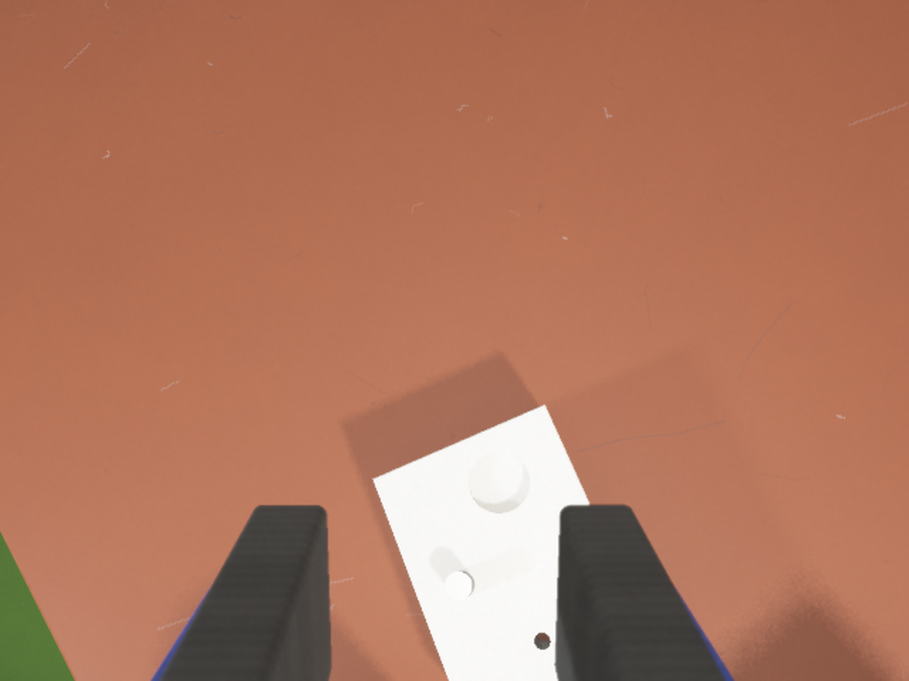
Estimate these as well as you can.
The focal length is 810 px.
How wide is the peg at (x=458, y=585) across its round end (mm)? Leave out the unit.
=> 9
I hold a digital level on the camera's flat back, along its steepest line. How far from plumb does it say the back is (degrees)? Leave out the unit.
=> 74
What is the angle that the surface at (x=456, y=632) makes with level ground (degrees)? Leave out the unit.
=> 0
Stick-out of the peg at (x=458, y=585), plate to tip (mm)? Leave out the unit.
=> 9
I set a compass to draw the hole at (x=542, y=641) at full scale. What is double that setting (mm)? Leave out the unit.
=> 5
